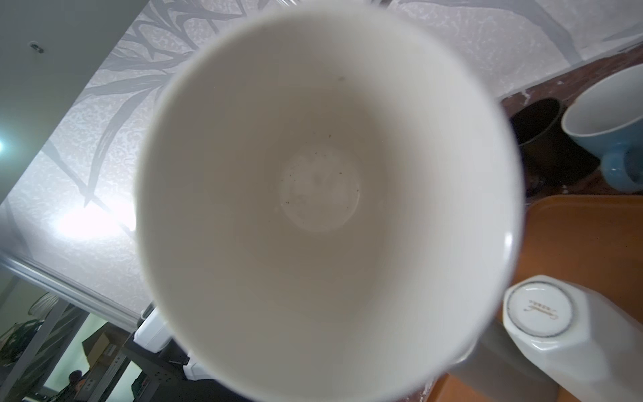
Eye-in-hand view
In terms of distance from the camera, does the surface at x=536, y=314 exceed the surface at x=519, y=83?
no

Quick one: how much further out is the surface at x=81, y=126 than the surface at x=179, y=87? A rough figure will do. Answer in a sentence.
In this image, the surface at x=81, y=126 is behind the surface at x=179, y=87 by roughly 590 millimeters.

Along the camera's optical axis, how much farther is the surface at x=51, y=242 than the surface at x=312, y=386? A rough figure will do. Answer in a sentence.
From the viewpoint, the surface at x=51, y=242 is farther than the surface at x=312, y=386 by approximately 578 millimeters.

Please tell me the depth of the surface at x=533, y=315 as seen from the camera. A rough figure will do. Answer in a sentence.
Measured from the camera, the surface at x=533, y=315 is 194 millimeters away.

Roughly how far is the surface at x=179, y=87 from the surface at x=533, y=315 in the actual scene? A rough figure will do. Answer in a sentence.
As the crow flies, the surface at x=179, y=87 to the surface at x=533, y=315 is 287 millimeters.

